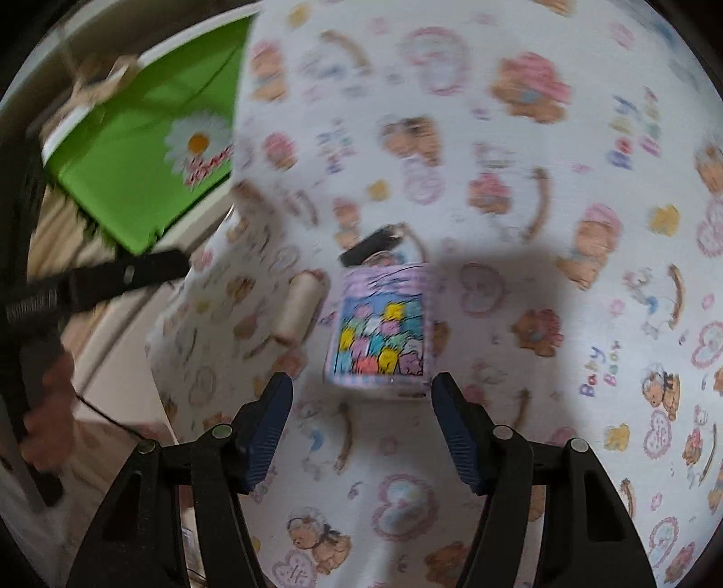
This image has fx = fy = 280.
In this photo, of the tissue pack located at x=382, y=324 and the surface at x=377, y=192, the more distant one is the surface at x=377, y=192.
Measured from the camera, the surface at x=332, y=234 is 8.8 inches away.
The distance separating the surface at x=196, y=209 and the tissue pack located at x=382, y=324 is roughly 15.5 inches.
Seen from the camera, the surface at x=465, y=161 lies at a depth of 4.5 inches.
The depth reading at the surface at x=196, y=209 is 14.4 inches.
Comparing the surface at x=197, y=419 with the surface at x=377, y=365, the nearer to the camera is the surface at x=377, y=365.
